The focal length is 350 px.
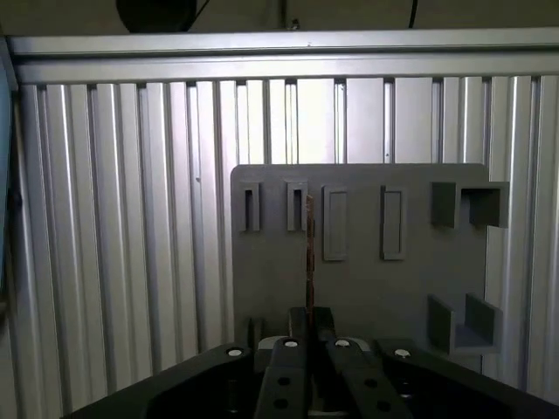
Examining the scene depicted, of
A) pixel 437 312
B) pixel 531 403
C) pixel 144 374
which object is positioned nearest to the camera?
pixel 531 403

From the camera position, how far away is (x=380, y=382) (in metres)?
0.093

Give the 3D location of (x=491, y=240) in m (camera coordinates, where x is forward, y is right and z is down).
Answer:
(0.285, 0.176, 0.023)

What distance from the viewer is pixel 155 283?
11.29 inches

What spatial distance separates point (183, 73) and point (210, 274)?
0.163m

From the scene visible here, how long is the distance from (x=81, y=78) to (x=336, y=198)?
0.733ft

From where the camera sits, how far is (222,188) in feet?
0.920

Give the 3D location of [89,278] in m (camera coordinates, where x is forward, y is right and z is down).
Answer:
(0.285, -0.159, 0.054)

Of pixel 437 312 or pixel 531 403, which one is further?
pixel 437 312

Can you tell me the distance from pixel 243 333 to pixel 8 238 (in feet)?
0.680

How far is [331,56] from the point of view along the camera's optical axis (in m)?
0.274

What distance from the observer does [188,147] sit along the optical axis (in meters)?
0.278

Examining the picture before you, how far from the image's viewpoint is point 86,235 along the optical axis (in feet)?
0.924

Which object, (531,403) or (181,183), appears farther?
(181,183)

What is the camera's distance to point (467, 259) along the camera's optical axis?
280mm

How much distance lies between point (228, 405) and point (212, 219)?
0.186 m

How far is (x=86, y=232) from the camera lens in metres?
0.281

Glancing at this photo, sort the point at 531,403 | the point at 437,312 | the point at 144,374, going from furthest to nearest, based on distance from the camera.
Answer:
the point at 144,374 → the point at 437,312 → the point at 531,403

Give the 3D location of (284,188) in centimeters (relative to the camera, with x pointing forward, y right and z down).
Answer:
(27.0, 0.3, -2.0)

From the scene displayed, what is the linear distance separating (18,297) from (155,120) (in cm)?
18.8

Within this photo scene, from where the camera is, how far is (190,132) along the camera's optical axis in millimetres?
278

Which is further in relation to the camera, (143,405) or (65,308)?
(65,308)

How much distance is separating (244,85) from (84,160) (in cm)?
14.2
